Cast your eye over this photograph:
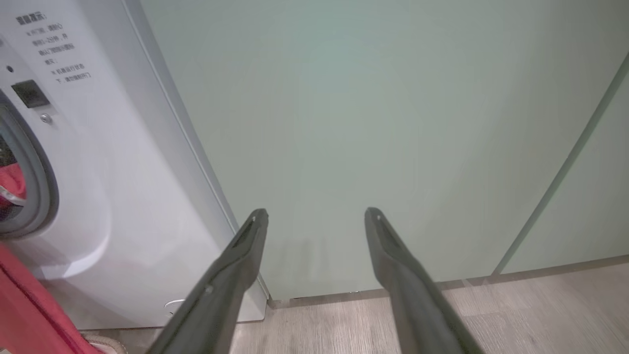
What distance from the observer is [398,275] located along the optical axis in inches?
3.00

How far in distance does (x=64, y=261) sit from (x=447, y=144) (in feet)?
1.90

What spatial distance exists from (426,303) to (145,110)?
0.26m

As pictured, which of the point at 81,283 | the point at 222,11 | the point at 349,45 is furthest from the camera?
the point at 81,283

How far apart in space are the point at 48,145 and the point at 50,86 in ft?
0.30

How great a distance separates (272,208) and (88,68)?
21.2 cm

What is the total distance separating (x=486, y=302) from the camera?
0.52 metres

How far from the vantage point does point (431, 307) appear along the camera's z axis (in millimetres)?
64

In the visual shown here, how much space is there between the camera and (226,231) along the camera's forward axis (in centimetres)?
33.2

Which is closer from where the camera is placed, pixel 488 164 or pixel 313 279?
pixel 488 164

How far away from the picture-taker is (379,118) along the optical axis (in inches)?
9.40

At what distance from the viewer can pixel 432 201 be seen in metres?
0.32

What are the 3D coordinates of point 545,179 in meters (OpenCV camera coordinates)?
(0.306, -0.025, 0.310)

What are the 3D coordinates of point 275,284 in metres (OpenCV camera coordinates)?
(-0.072, 0.155, 0.430)

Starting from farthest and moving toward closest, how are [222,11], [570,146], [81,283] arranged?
[81,283] > [570,146] > [222,11]

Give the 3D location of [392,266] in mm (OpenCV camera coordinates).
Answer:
(25, 23, 80)

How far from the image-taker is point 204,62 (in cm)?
19.5

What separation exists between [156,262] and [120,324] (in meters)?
0.29

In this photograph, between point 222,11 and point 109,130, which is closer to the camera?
point 222,11

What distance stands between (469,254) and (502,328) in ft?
0.70

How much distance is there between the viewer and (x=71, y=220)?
0.31m

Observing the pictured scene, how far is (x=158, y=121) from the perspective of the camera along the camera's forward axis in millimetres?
221

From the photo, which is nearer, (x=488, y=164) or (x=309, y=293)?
(x=488, y=164)
